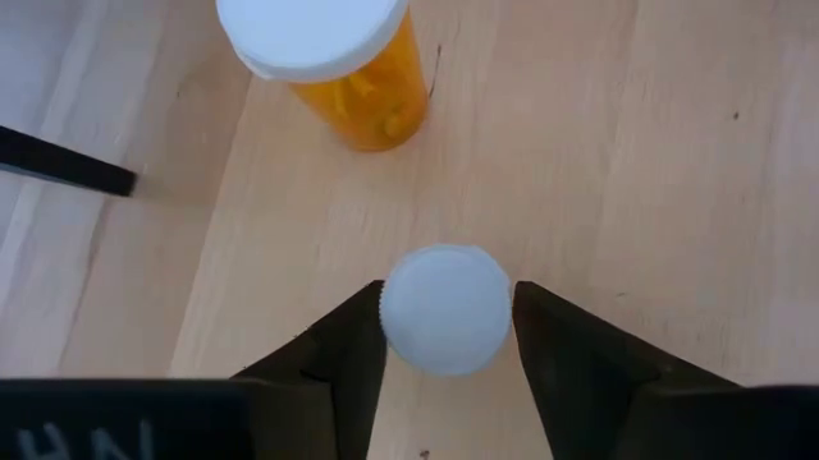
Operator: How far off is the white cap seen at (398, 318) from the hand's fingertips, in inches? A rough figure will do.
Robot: Approximately 1 in.
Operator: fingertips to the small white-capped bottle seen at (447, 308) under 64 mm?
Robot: Yes.
